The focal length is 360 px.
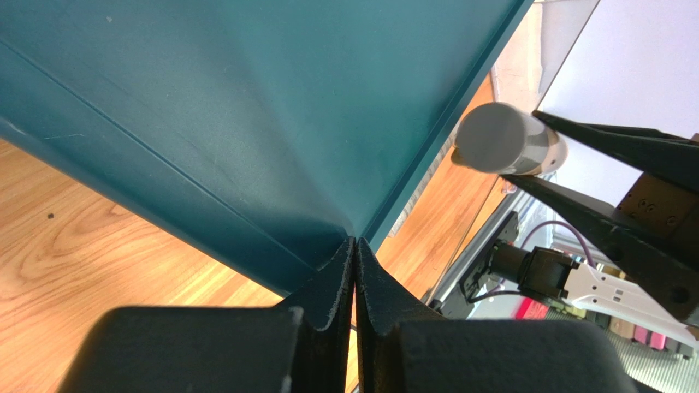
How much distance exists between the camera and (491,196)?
24.15 inches

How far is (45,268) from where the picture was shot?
20.8 cm

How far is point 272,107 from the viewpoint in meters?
0.108

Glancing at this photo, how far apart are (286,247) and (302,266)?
0.011 m

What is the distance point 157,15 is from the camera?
0.270 ft

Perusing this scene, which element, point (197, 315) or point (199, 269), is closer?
point (197, 315)

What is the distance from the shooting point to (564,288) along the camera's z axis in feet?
1.723

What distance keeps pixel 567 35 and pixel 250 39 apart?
68.6 centimetres

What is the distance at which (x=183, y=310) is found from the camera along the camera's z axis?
33 mm

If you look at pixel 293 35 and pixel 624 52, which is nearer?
pixel 293 35

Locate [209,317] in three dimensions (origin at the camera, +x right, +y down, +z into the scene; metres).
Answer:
(-0.013, 0.011, 0.032)

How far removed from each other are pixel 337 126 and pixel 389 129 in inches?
1.14

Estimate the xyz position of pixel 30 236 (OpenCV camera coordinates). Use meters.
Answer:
(-0.185, 0.020, 0.200)

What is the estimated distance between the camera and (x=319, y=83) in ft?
0.387

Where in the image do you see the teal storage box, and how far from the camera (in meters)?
(205, 99), 0.093 meters

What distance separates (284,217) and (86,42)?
69mm

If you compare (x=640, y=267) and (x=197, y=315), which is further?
(x=640, y=267)

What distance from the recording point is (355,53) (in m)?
0.126
